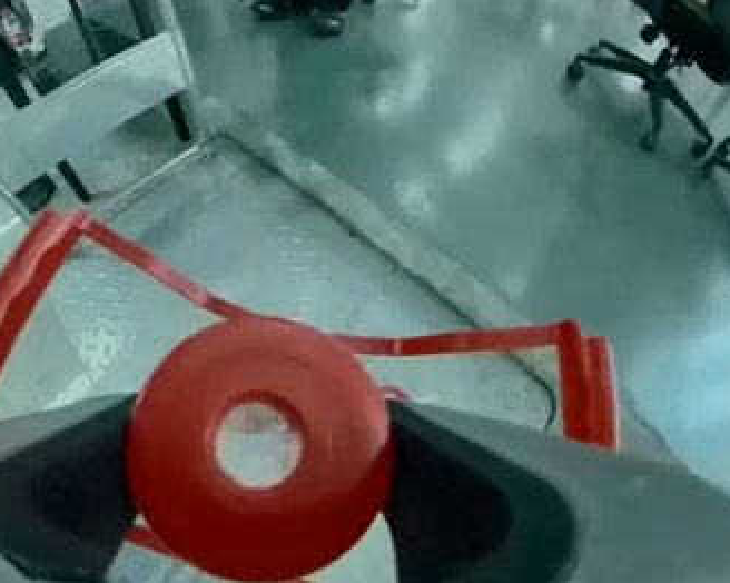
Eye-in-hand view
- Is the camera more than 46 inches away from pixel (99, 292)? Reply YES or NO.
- NO
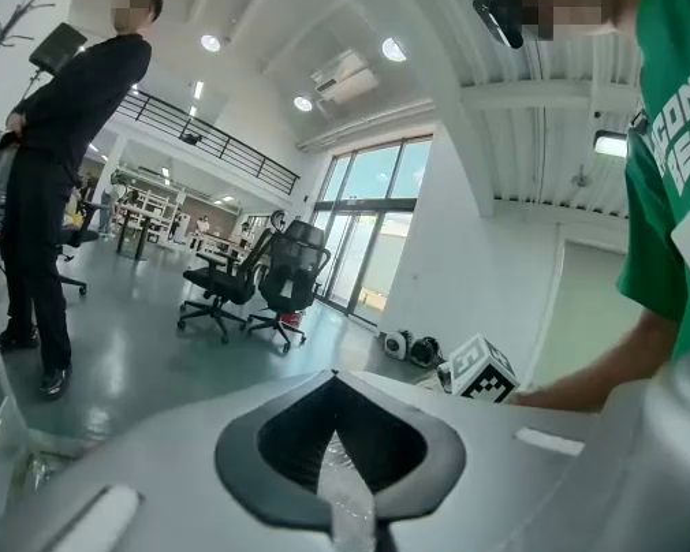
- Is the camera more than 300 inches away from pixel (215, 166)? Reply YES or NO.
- NO
